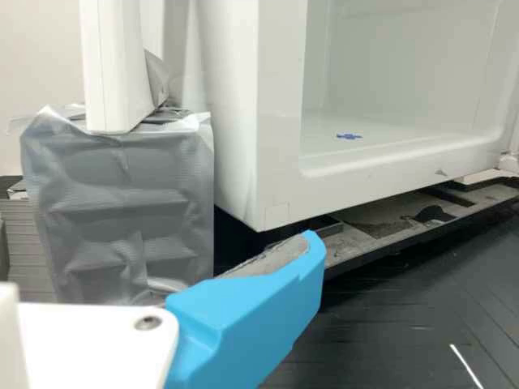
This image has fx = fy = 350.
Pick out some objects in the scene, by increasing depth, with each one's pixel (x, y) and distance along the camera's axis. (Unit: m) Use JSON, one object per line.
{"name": "gray tape-wrapped box", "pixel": [113, 215], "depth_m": 0.194}
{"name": "gray metal base frame", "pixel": [362, 234], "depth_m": 0.264}
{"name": "gray slatted stack", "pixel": [27, 267], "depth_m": 0.267}
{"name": "white open refrigerator", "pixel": [343, 26], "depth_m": 0.511}

